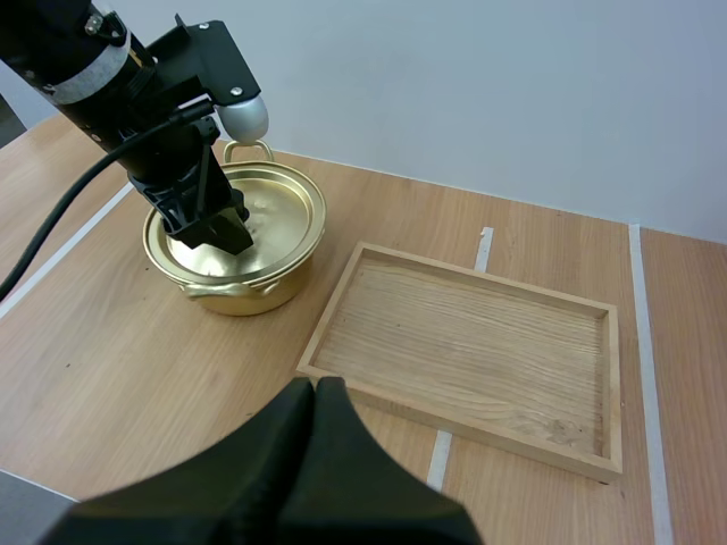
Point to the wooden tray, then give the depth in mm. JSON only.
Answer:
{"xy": [477, 330], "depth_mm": 415}

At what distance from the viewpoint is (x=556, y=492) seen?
33.4 cm

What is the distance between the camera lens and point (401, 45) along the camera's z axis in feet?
1.465

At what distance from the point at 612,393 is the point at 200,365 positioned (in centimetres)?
35.6

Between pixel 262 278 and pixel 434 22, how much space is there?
0.965ft

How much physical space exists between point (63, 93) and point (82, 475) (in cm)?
28.0

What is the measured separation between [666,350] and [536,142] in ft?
0.811

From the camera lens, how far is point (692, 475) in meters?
0.342

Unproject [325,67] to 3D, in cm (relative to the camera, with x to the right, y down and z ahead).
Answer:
(-4.6, -23.5, 49.1)

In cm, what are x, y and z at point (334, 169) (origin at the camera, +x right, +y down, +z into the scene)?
(-4.2, -14.2, 58.3)

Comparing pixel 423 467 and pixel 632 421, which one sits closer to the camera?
pixel 423 467

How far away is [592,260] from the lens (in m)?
0.483

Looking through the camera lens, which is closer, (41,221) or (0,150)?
(41,221)

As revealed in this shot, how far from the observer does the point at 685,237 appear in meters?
0.504

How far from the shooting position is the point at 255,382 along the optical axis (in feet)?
1.283

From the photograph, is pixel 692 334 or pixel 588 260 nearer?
pixel 692 334

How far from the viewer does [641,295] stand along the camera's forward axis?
1.483 ft

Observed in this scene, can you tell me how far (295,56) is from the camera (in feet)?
1.612
